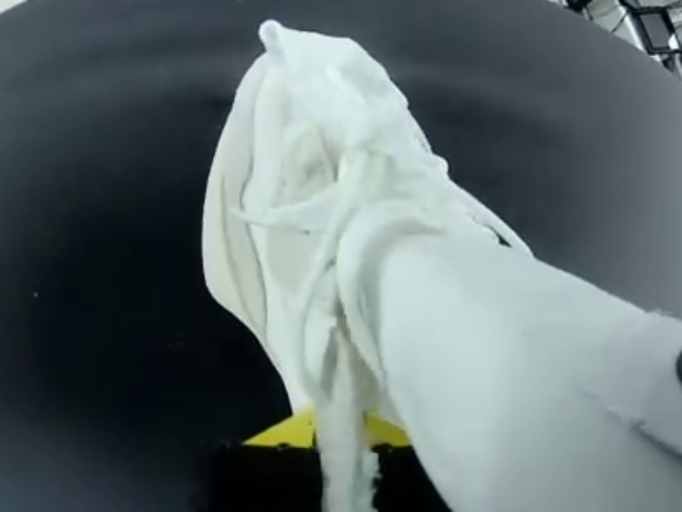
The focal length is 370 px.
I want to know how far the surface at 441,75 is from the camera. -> 8.0 inches
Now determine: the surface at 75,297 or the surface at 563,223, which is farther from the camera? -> the surface at 563,223
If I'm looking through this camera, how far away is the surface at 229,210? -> 5.8 inches
